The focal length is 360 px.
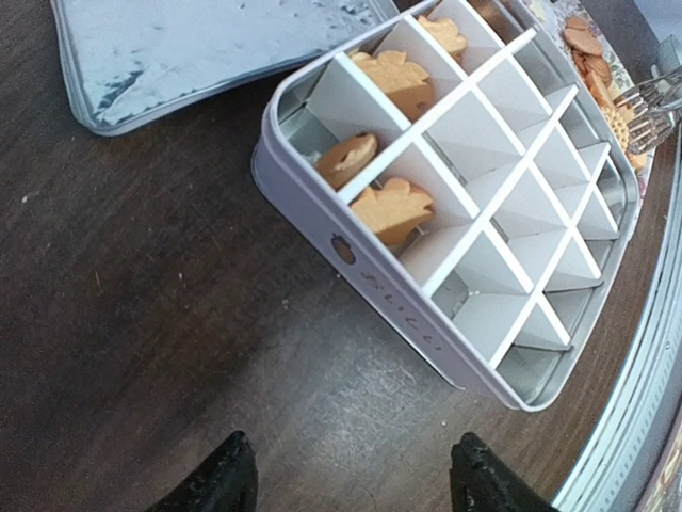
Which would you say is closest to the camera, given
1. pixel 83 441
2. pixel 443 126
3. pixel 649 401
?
pixel 83 441

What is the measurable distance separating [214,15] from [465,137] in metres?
0.150

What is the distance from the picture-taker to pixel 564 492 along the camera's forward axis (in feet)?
0.764

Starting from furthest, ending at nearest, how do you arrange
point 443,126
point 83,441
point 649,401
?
point 649,401 > point 443,126 > point 83,441

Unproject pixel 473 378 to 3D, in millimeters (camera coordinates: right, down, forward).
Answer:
(57, 51, 153)

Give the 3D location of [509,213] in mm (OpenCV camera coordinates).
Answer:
(90, -30, 188)

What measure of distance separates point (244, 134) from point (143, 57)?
2.79 inches

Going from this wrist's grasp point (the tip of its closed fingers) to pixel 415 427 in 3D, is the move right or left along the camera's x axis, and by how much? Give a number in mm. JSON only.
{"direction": "right", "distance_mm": 35}

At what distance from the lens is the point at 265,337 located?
0.520ft

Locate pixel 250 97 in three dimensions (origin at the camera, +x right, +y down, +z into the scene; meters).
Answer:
(-0.049, -0.084, 0.160)

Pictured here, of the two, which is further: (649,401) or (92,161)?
(649,401)

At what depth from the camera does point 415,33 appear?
0.138 m

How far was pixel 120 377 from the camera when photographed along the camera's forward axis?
5.27 inches

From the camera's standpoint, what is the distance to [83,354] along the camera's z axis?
0.128 metres

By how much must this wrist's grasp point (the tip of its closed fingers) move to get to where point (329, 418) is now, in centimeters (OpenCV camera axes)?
(-1.1, 2.2, 7.4)

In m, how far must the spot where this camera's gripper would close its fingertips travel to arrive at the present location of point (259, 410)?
0.077

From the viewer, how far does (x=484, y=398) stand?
0.658ft

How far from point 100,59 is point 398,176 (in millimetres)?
162

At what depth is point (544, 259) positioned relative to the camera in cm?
16.3

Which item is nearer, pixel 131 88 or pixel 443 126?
pixel 131 88

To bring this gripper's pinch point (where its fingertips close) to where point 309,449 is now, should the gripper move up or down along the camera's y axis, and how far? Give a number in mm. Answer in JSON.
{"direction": "down", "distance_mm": 37}

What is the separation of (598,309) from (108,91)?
0.276 meters

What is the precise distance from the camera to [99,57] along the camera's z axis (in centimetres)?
12.9

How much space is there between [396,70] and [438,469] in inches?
8.57

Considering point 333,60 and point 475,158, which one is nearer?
point 333,60

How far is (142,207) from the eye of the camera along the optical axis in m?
0.141

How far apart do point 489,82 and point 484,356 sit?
145 mm
